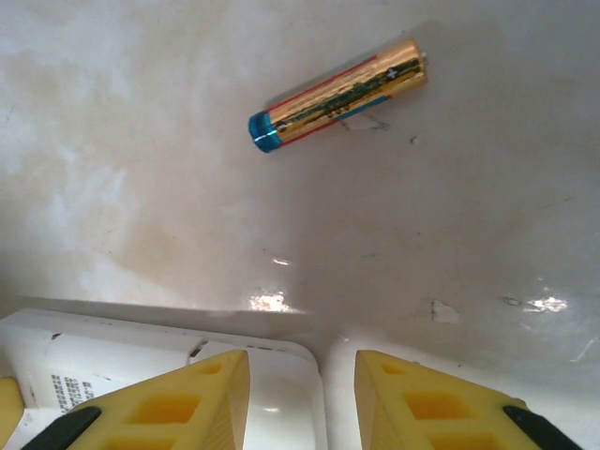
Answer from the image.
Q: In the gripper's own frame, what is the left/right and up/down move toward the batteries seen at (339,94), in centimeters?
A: right by 0.8 cm, up by 6.4 cm
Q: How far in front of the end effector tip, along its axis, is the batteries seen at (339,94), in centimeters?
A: approx. 1.8 cm
